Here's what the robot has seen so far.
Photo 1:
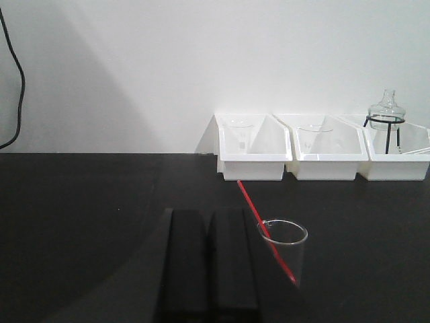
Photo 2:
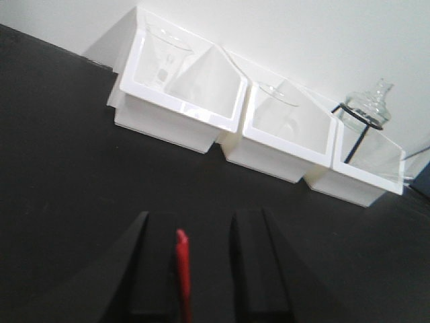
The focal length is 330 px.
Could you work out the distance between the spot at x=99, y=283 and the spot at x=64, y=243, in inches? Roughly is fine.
7in

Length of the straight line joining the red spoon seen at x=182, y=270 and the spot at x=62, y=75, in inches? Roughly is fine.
17in

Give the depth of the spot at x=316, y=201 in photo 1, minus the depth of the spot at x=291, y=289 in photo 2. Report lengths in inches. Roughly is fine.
22in

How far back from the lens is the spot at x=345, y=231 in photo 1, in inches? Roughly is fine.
21in

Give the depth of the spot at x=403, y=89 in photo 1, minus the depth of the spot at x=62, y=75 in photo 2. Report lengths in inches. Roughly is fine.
18in

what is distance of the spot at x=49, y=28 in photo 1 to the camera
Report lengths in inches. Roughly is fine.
32in

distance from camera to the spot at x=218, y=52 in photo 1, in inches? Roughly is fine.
33in

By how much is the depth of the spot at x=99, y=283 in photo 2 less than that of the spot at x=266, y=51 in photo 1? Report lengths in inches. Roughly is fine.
31in

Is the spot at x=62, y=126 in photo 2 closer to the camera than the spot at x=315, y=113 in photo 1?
yes

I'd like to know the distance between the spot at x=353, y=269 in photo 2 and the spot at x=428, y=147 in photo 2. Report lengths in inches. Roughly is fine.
23in

